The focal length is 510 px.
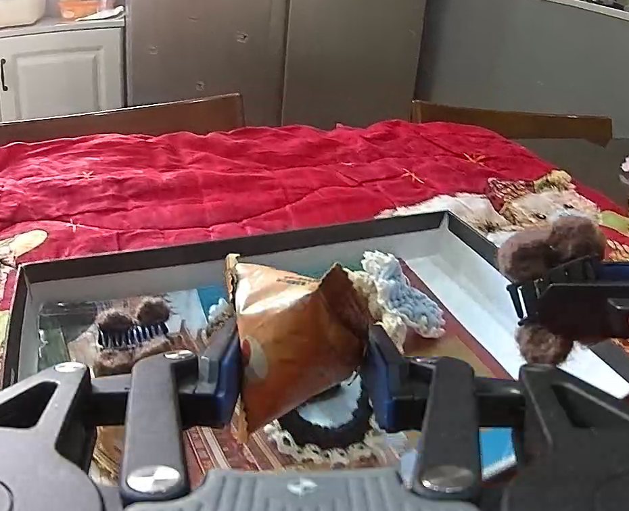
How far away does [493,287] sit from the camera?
35.0 centimetres

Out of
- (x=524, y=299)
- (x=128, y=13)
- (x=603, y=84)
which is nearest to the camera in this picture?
(x=524, y=299)

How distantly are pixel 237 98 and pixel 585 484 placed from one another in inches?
27.96

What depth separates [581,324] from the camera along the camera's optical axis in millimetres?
155

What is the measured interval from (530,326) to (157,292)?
0.229 metres

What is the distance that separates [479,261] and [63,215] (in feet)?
1.139

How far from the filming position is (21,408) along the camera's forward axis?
0.256 ft

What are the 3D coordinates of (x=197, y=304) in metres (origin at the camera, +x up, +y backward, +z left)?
(-0.032, -0.312, 0.074)

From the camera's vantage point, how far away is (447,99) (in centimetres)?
152.5

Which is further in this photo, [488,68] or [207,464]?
[488,68]

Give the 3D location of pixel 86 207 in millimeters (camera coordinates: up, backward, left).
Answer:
(40, -414, 203)

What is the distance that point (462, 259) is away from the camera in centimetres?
37.7

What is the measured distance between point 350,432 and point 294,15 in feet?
4.340

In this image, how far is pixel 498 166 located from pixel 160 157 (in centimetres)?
40.0

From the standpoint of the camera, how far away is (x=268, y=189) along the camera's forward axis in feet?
1.556

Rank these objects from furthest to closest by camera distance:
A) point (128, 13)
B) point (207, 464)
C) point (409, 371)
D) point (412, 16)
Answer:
point (412, 16)
point (128, 13)
point (207, 464)
point (409, 371)

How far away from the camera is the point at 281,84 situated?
139.9 centimetres

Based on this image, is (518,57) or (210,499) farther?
(518,57)

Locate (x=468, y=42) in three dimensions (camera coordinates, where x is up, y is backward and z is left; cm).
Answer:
(63.6, -137.9, -47.2)

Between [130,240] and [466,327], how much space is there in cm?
26.0

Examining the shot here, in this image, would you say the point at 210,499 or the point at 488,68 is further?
the point at 488,68

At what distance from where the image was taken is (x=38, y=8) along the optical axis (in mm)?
1395

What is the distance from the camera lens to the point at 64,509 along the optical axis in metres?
0.051
